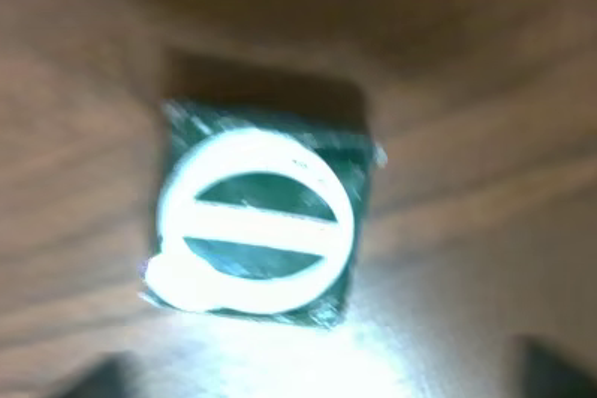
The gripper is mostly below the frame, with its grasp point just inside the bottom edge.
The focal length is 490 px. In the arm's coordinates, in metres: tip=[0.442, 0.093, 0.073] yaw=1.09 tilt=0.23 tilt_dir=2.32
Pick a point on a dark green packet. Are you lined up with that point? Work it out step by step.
Dark green packet: at (264, 196)
Going straight down, the gripper lands at: (298, 292)
Error right in the image ≈ -0.010 m
Error up in the image ≈ 0.028 m
Image right, in the arm's axes = (cos(yaw), sin(yaw)) = (cos(1.09), sin(1.09)) = (0.462, 0.887)
Image up, in the arm's axes = (-sin(yaw), cos(yaw)) = (-0.887, 0.462)
Move = error right × image right + error up × image up = -0.010 × (0.462, 0.887) + 0.028 × (-0.887, 0.462) = (-0.029, 0.004) m
Target = tip + move = (0.442, 0.093) + (-0.029, 0.004) = (0.413, 0.097) m
Length of the move = √((-0.029)² + 0.004²) = 0.029 m
Lined up (within 0.02 m)? 0.029 ≥ 0.02, so no
